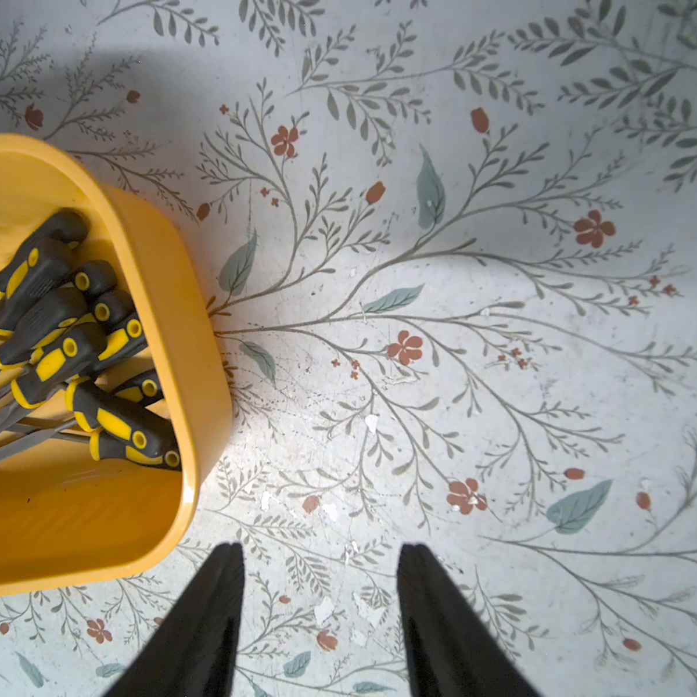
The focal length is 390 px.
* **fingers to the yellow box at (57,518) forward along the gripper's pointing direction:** 9 cm
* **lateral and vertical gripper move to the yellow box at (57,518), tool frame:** left: 15 cm, down: 9 cm
